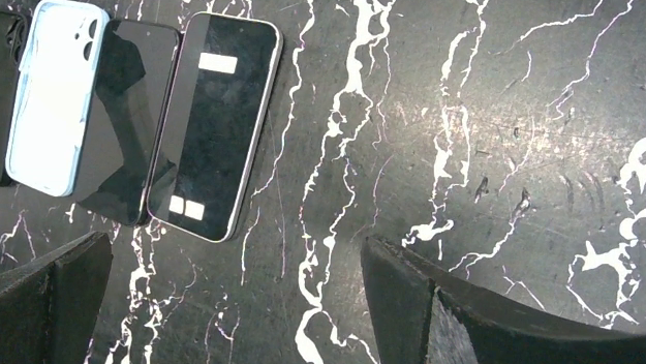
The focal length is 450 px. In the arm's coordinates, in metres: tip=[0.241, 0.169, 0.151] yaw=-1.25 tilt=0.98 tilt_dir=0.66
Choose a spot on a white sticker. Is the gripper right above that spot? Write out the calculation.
White sticker: pixel (212, 61)
Going straight down, the gripper lands at: (341, 223)
Offset right in the picture ≈ -0.082 m
Offset up in the picture ≈ 0.106 m
Picture right, in the arm's axes = (cos(yaw), sin(yaw)) = (cos(-1.25), sin(-1.25)) = (0.315, -0.949)
Picture up, in the arm's axes = (-sin(yaw), cos(yaw)) = (0.949, 0.315)
Move = offset right * picture right + offset up * picture up = -0.082 * (0.315, -0.949) + 0.106 * (0.949, 0.315) = (0.075, 0.111) m
New position = tip + move = (0.241, 0.169) + (0.075, 0.111) = (0.316, 0.280) m
Length of the move = sqrt(0.075^2 + 0.111^2) = 0.134 m
Lined up (within 0.02 m)? 0.134 >= 0.02, so no
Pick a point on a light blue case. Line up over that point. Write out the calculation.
Light blue case: pixel (65, 35)
Going straight down, the gripper lands at: (341, 223)
Offset right in the picture ≈ -0.220 m
Offset up in the picture ≈ 0.148 m
Picture right, in the arm's axes = (cos(yaw), sin(yaw)) = (cos(-1.25), sin(-1.25)) = (0.315, -0.949)
Picture up, in the arm's axes = (-sin(yaw), cos(yaw)) = (0.949, 0.315)
Move = offset right * picture right + offset up * picture up = -0.220 * (0.315, -0.949) + 0.148 * (0.949, 0.315) = (0.071, 0.255) m
New position = tip + move = (0.241, 0.169) + (0.071, 0.255) = (0.312, 0.424) m
Length of the move = sqrt(0.071^2 + 0.255^2) = 0.265 m
Lined up to begin with (within 0.02 m)? 0.265 >= 0.02, so no
